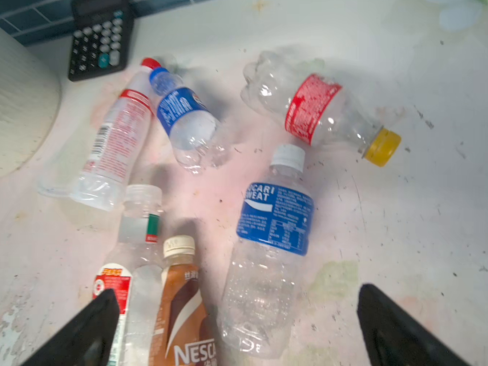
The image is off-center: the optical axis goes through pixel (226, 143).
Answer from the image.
From the spot where the gripper fingertips meet, where is the blue label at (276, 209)? I want three numbers in metres, along the camera axes x right, y down, z forward. Answer: (0.034, -0.012, 0.104)
